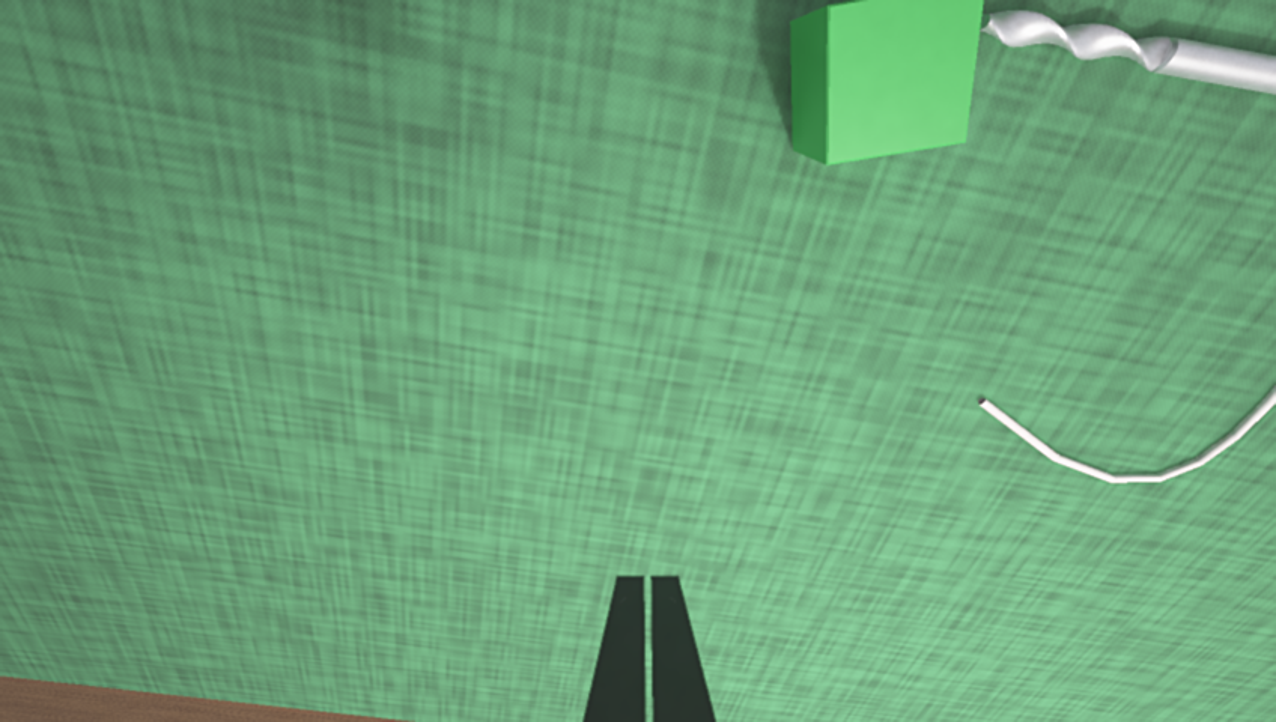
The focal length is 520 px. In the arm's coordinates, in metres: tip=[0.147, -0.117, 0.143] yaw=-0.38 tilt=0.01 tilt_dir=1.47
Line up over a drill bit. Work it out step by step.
Drill bit: pixel (1142, 50)
Where the gripper would land: (645, 330)
Gap right in the picture ≈ 0.147 m
Gap up in the picture ≈ 0.093 m
Picture right, in the arm's axes = (cos(yaw), sin(yaw)) = (cos(-0.38), sin(-0.38)) = (0.929, -0.371)
Picture up, in the arm's axes = (-sin(yaw), cos(yaw)) = (0.371, 0.929)
Move = gap right · picture right + gap up · picture up = 0.147 · (0.929, -0.371) + 0.093 · (0.371, 0.929) = (0.171, 0.032) m
Goal = tip + move = (0.147, -0.117) + (0.171, 0.032) = (0.318, -0.085) m
Distance to move = √(0.171² + 0.032²) = 0.174 m
Lined up before moving (within 0.02 m)? 0.174 ≥ 0.02, so no
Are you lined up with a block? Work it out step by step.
Block: pixel (882, 77)
Where the gripper would land: (645, 330)
Gap right in the picture ≈ 0.061 m
Gap up in the picture ≈ 0.088 m
Picture right, in the arm's axes = (cos(yaw), sin(yaw)) = (cos(-0.38), sin(-0.38)) = (0.929, -0.371)
Picture up, in the arm's axes = (-sin(yaw), cos(yaw)) = (0.371, 0.929)
Move = gap right · picture right + gap up · picture up = 0.061 · (0.929, -0.371) + 0.088 · (0.371, 0.929) = (0.089, 0.059) m
Goal = tip + move = (0.147, -0.117) + (0.089, 0.059) = (0.236, -0.058) m
Distance to move = √(0.089² + 0.059²) = 0.107 m
Lined up (within 0.02 m)? 0.107 ≥ 0.02, so no
